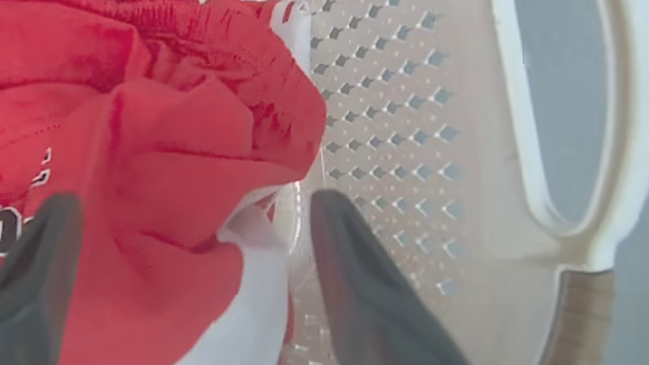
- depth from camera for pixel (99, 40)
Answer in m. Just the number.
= 0.20
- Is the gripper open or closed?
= It is open.
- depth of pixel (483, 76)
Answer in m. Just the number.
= 0.21
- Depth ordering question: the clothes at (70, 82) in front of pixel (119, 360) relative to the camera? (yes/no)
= No.
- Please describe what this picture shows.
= A dark two-fingered gripper is positioned over a red and white piece of fabric in a pale plastic basket with a perforated side and a handle.
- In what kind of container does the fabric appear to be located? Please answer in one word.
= Basket
